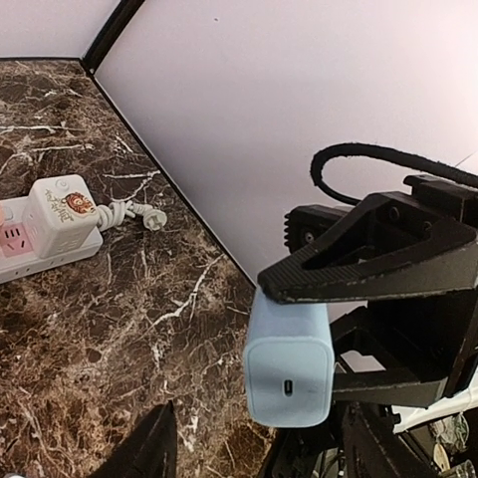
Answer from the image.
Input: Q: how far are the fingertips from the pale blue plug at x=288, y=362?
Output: 2 cm
